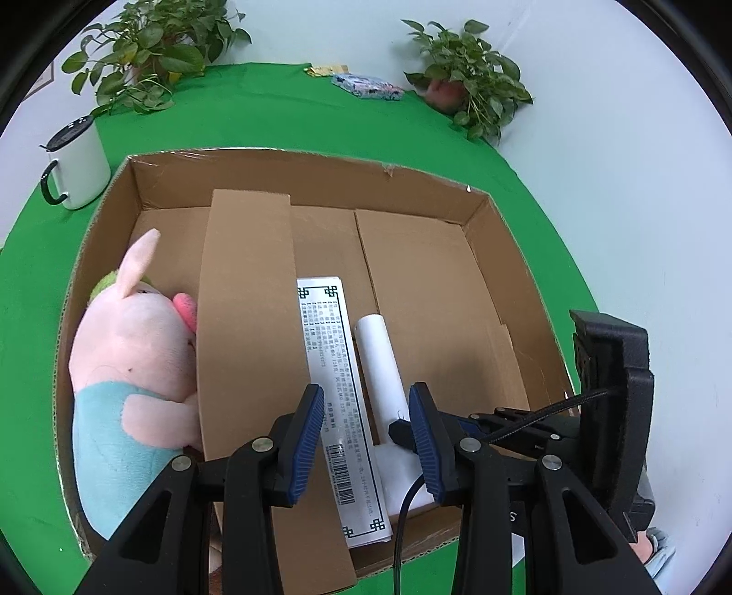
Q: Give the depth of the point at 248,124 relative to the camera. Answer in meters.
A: Close to 0.40 m.
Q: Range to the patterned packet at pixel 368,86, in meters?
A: It's 0.60 m away.
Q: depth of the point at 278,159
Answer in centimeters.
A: 26 cm from the camera.
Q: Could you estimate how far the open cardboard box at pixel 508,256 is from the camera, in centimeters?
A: It's about 35 cm away.
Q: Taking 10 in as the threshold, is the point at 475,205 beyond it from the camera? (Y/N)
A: Y.
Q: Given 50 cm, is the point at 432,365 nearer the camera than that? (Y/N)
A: Y.
